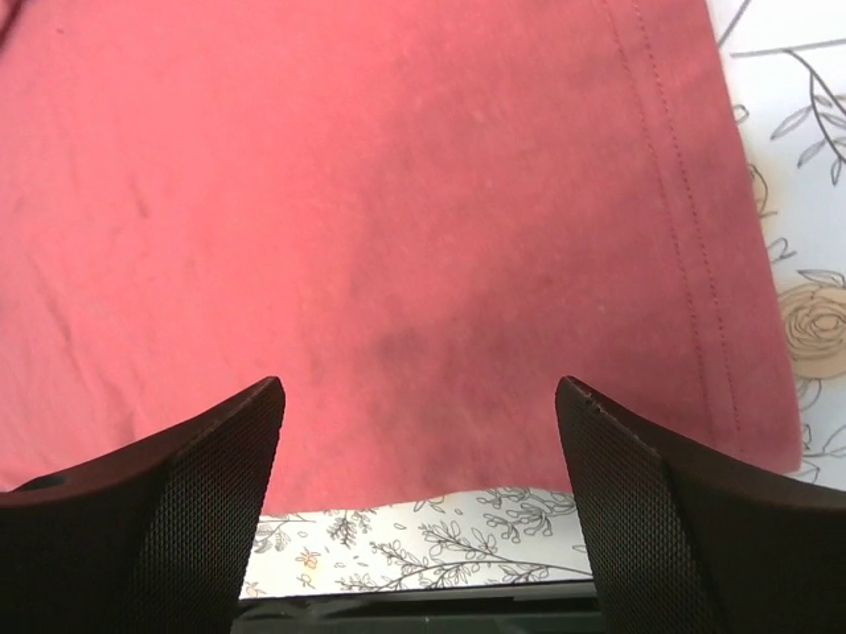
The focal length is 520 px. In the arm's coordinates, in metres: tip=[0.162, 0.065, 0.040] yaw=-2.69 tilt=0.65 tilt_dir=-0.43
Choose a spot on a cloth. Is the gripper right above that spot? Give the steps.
Cloth: pixel (421, 211)
Spot straight below the gripper: (460, 347)
Offset right in the image ≈ -0.014 m
Offset up in the image ≈ 0.045 m
Image right, in the arm's axes = (cos(yaw), sin(yaw)) = (cos(-2.69), sin(-2.69)) = (-0.900, -0.436)
Image up, in the arm's axes = (-sin(yaw), cos(yaw)) = (0.436, -0.900)
Move = offset right × image right + offset up × image up = -0.014 × (-0.900, -0.436) + 0.045 × (0.436, -0.900) = (0.032, -0.034) m
Target = tip + move = (0.162, 0.065) + (0.032, -0.034) = (0.194, 0.031) m
Length of the move = √(0.032² + (-0.034)²) = 0.047 m
Lined up (within 0.02 m)? 0.047 ≥ 0.02, so no
